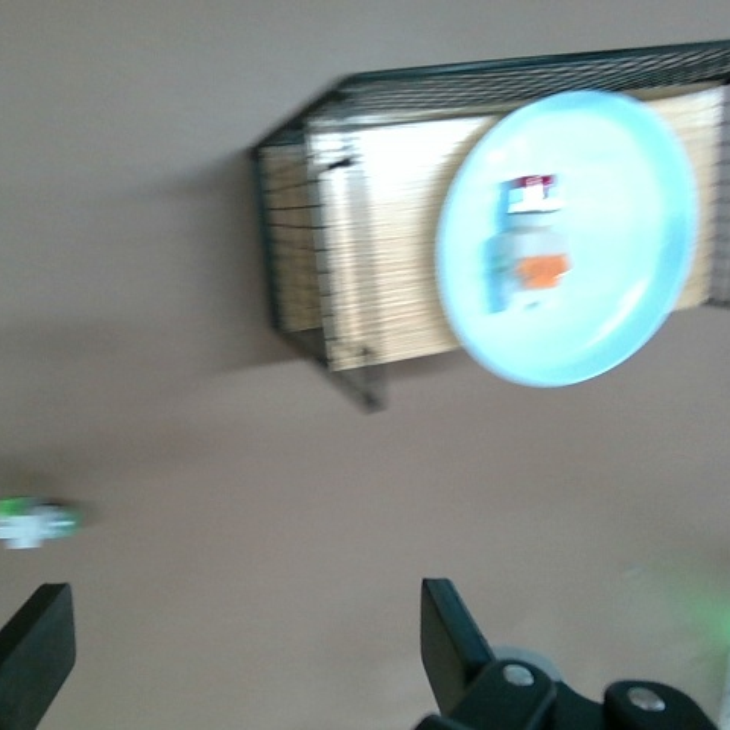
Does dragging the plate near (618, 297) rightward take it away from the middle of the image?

Yes.

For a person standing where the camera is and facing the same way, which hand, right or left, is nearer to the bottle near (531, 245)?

Right.

